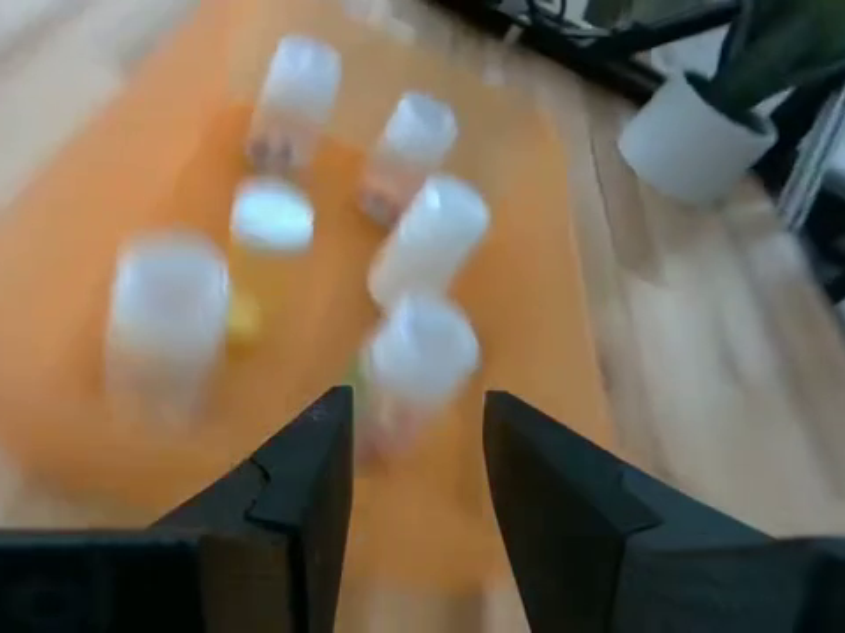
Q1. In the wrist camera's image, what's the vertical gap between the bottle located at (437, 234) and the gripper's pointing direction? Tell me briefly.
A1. 1.0 cm up.

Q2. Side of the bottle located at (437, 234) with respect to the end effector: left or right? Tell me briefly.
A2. Easy: right.

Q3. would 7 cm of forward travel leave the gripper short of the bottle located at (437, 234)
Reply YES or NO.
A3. YES

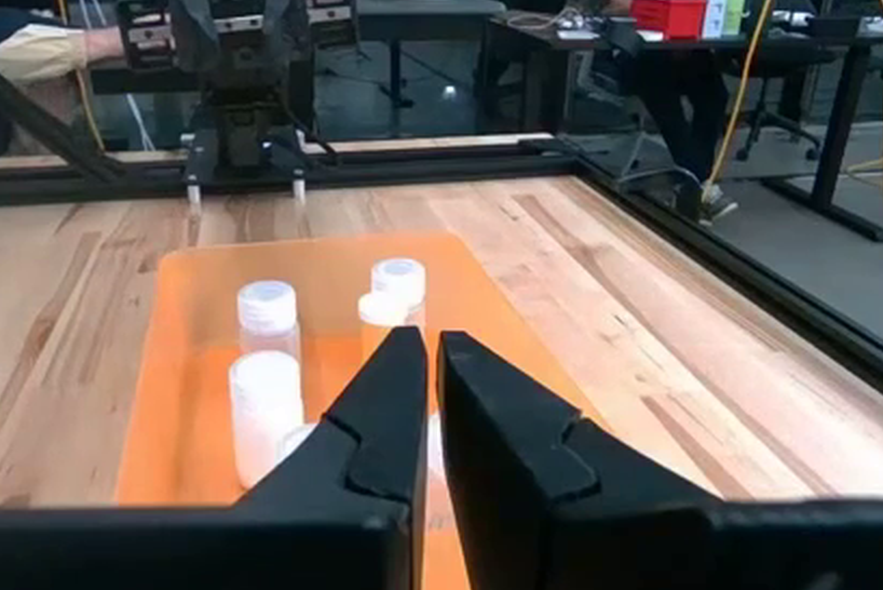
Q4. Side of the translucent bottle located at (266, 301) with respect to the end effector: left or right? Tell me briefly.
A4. Easy: left.

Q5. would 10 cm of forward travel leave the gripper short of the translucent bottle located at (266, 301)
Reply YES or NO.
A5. YES

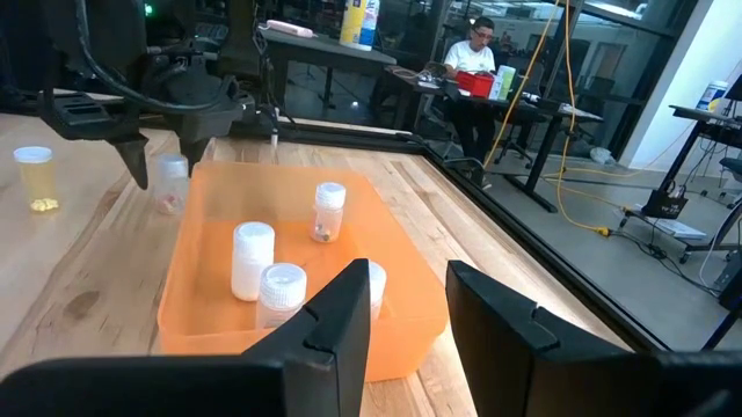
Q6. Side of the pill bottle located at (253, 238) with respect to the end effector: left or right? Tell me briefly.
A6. Easy: left.

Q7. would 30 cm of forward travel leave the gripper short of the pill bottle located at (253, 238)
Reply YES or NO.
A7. NO

